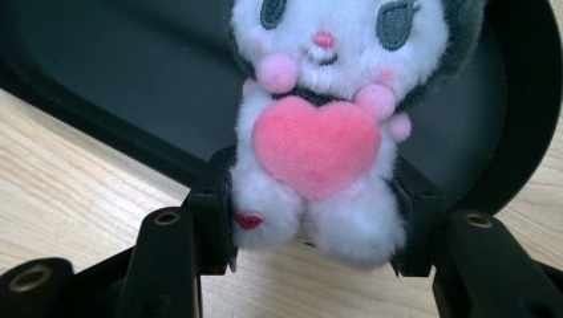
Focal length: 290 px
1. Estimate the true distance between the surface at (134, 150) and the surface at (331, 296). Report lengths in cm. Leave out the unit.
12
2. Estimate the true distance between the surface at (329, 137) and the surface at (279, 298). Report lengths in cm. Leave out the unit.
11
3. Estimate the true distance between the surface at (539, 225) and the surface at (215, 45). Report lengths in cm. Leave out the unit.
18
